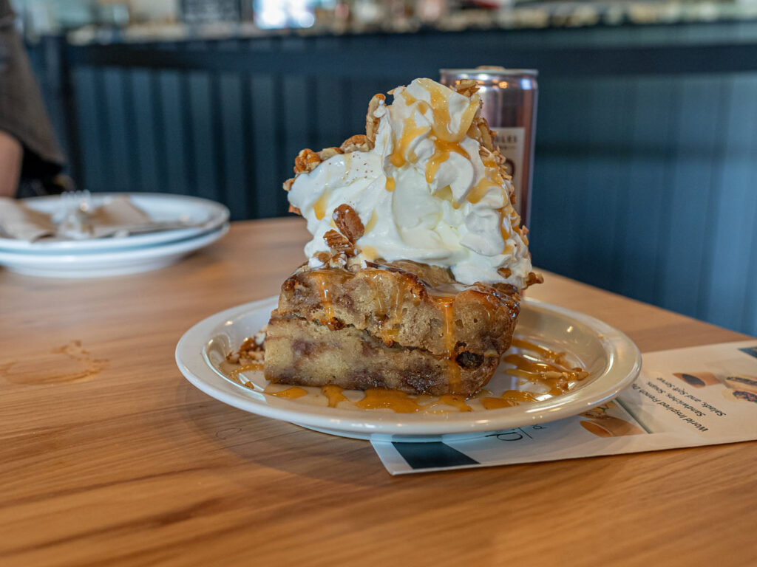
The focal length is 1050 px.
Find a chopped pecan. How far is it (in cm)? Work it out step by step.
Position in the image: (372, 119)
Edge pixels: (370, 146), (377, 94)
Size in pixels = √((377 − 370)² + (146 − 94)²) = 52 px
Actual size ≈ 2.7 cm
Distance from the camera = focal length × actual size ÷ size in pixels = 1050 × 2.7 ÷ 52 = 54.5 cm
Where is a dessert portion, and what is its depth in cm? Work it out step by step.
Position in the image: (403, 253)
Edge pixels: (364, 387), (464, 81)
Size in pixels = √((464 − 364)² + (387 − 81)²) = 322 px
Actual size ≈ 15.9 cm
Distance from the camera = focal length × actual size ÷ size in pixels = 1050 × 15.9 ÷ 322 = 51.8 cm
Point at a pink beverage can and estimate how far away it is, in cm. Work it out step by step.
Position in the image: (507, 119)
Edge pixels: (491, 66), (527, 224)
Size in pixels = √((527 − 491)² + (224 − 66)²) = 162 px
Actual size ≈ 10.2 cm
Distance from the camera = focal length × actual size ÷ size in pixels = 1050 × 10.2 ÷ 162 = 66.1 cm
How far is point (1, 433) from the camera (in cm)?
49.0
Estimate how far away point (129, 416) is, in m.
0.507
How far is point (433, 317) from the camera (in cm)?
49.7
